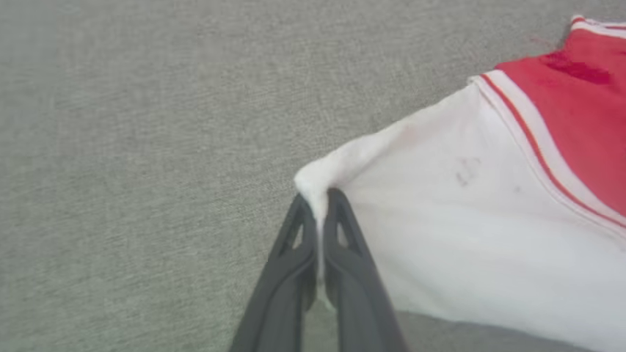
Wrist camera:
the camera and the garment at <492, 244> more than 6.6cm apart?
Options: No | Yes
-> Yes
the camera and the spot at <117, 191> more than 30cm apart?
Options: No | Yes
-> No
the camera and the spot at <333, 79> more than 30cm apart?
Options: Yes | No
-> No
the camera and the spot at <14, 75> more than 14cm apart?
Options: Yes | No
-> Yes
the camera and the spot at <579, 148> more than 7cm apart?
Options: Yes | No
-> Yes
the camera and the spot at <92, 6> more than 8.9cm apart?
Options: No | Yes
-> Yes
